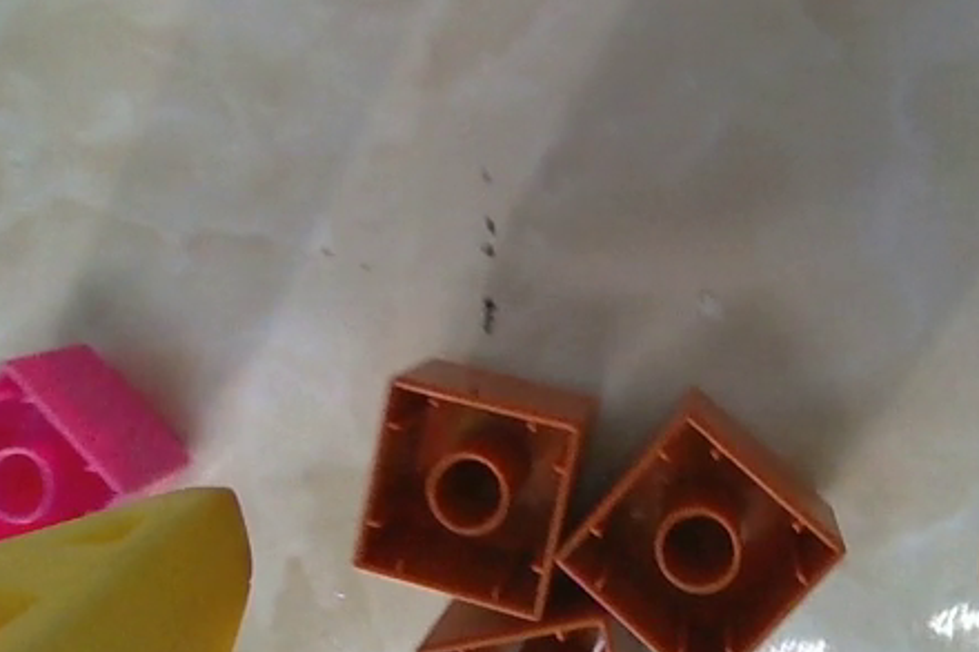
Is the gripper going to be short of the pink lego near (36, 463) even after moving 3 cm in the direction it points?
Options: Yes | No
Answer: Yes
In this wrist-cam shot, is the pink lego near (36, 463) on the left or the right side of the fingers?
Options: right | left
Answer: left
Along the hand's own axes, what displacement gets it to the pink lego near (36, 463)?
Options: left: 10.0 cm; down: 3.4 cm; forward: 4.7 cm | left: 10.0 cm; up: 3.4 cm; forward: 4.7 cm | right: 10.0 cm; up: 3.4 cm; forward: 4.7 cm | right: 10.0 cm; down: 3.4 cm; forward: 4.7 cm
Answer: left: 10.0 cm; down: 3.4 cm; forward: 4.7 cm
